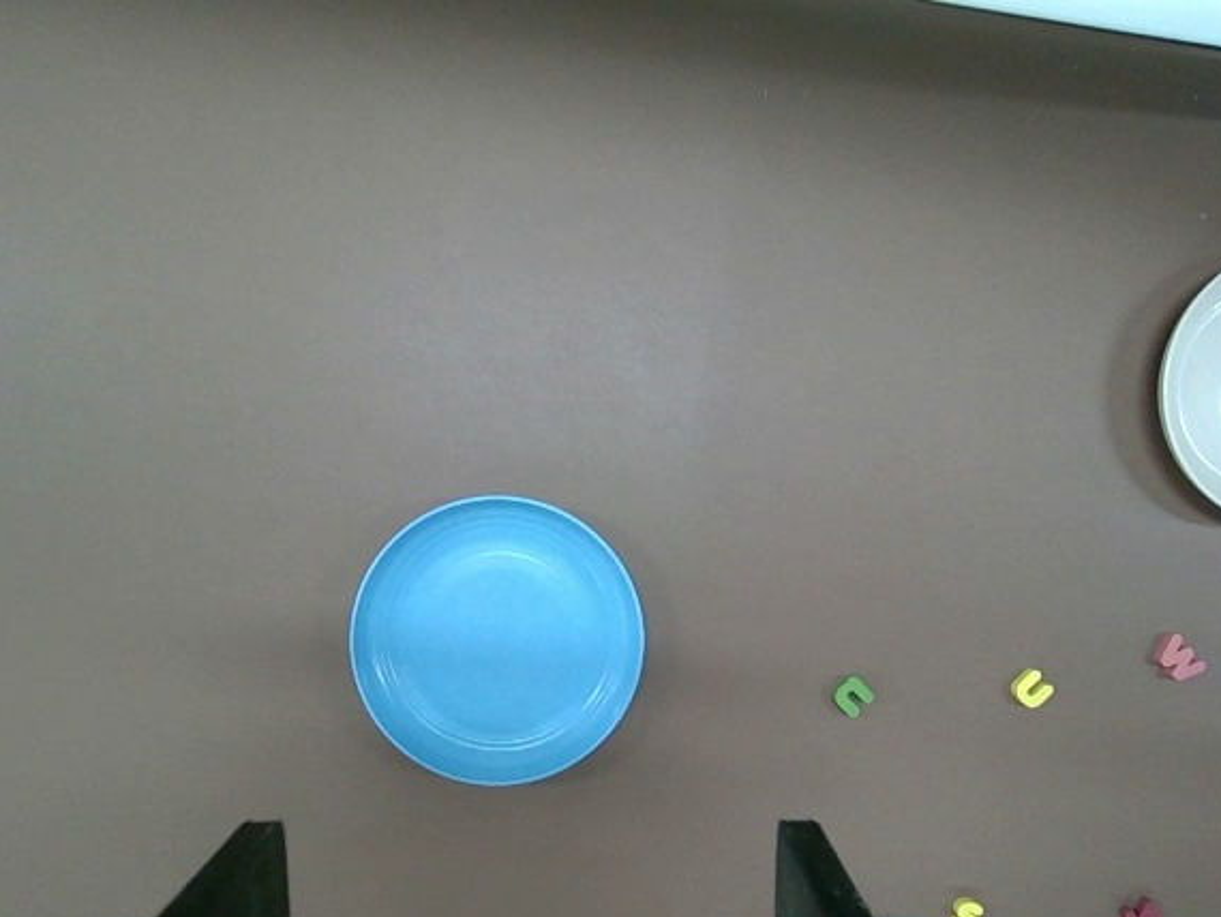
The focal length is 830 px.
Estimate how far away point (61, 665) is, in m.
0.571
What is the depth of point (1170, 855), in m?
0.617
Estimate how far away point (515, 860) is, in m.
0.593
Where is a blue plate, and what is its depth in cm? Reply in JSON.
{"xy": [498, 639], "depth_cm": 57.9}
